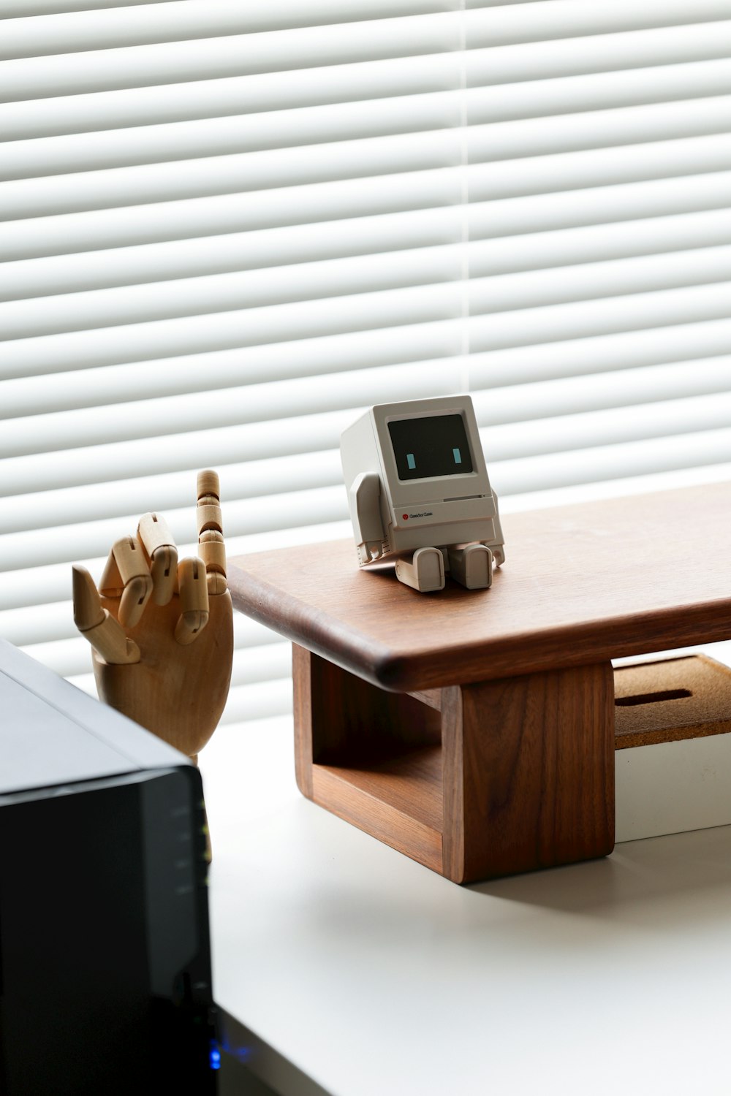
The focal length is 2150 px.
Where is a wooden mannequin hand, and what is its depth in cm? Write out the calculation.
Position in the image: (164, 627)
Opposite edges: (161, 736), (201, 473)
Size in the image = √((201 − 161)² + (736 − 473)²) = 266 px
Actual size ≈ 12.7 cm
Distance = focal length × actual size / size in the image = 2150 × 12.7 / 266 = 102.7 cm
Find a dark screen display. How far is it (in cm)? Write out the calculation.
Position in the image: (430, 446)
Opposite edges: (391, 443), (468, 449)
Size in the image = √((468 − 391)² + (449 − 443)²) = 77 px
Actual size ≈ 3.9 cm
Distance = focal length × actual size / size in the image = 2150 × 3.9 / 77 = 108.9 cm
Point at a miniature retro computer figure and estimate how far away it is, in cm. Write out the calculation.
Position in the image: (423, 492)
Opposite edges: (390, 405), (469, 589)
Size in the image = √((469 − 390)² + (589 − 405)²) = 200 px
Actual size ≈ 10.1 cm
Distance = focal length × actual size / size in the image = 2150 × 10.1 / 200 = 108.6 cm
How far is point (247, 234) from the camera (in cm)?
126.1
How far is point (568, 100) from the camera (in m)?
1.33
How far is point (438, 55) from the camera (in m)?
1.28
